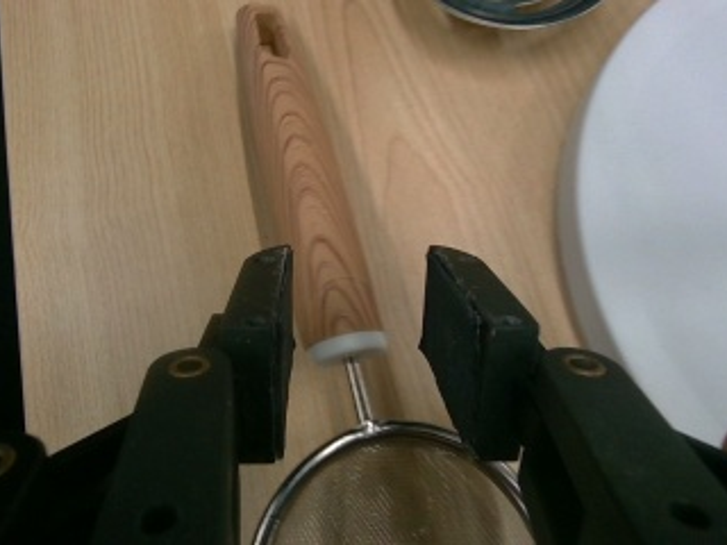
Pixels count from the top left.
Q: I'd like to know which is nearer the camera: the strainer seen at (312, 216) or the surface at (221, 409).
A: the surface at (221, 409)
Q: How far back from the lens is the surface at (198, 221)?
A: 0.151 meters
Q: quick q: the surface at (44, 194) under 0.3 meters from the cam? (Y/N)
A: Y
Q: Along the viewing direction, how far away is the surface at (144, 262)?
A: 0.147 meters
Q: Estimate, in the real 3D scene, the distance from the surface at (221, 409) to the strainer seen at (312, 216).
A: 0.077 meters
Q: The surface at (487, 153) is how far from the camera?
A: 0.159 meters
